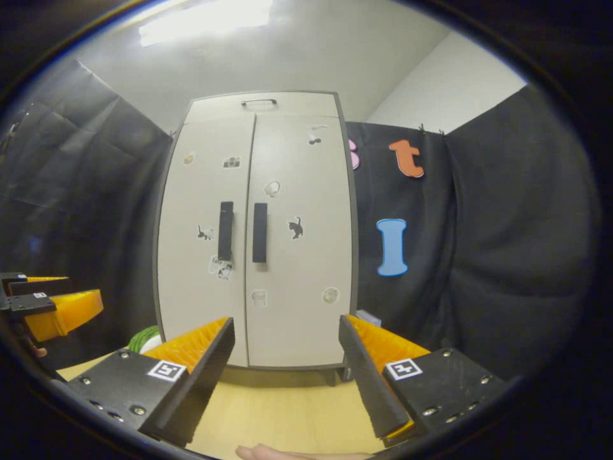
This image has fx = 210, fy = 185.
Please give distance of the surface at x=361, y=130 from the surface at x=368, y=195.
~48.9cm
which is nearer, the surface at x=361, y=130 or the surface at x=267, y=211
the surface at x=267, y=211
The surface at x=322, y=275 is how far from the camera?
~47.7cm
Using depth, how far is the surface at x=294, y=230 from the surface at x=398, y=237?
~72.5cm
Of the surface at x=368, y=195 and the surface at x=267, y=99, which lies nearer to the camera?
the surface at x=267, y=99
